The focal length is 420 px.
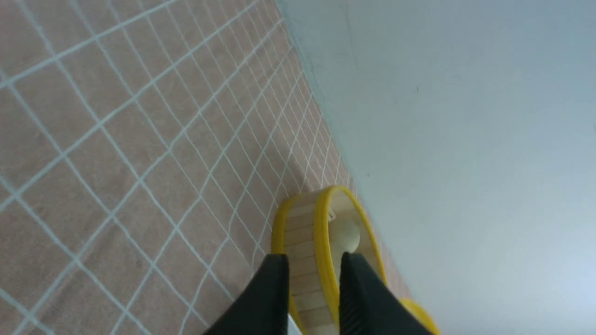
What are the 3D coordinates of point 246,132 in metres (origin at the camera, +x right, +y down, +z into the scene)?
(-0.065, -0.048, 0.501)

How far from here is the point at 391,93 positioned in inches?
29.82

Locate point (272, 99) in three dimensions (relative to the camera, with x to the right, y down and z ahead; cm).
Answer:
(-4.0, -10.7, 61.1)

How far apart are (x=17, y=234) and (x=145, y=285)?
0.094 m

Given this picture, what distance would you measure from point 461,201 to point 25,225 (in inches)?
30.64

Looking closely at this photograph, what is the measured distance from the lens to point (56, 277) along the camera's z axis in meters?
0.232

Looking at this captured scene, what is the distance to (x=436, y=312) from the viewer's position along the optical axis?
105.8cm

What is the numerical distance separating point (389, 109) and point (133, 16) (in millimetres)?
520

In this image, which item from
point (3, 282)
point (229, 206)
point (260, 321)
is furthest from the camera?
point (229, 206)

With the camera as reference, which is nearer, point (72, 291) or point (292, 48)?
point (72, 291)

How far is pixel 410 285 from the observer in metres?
1.014

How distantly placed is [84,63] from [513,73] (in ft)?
2.083

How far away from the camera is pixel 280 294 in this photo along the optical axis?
92 millimetres

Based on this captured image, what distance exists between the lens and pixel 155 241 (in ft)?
1.016

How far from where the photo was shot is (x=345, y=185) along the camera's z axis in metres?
0.840

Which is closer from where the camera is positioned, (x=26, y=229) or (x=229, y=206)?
(x=26, y=229)

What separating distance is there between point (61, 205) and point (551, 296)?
1.008m

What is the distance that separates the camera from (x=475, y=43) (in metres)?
0.675

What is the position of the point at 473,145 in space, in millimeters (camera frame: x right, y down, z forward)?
(316, -50, 769)

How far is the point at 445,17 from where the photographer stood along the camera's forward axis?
2.181ft

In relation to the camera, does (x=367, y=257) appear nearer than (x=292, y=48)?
Yes

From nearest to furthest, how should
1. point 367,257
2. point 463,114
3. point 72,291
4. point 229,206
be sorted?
point 72,291 < point 229,206 < point 367,257 < point 463,114

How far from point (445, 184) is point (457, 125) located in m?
0.130
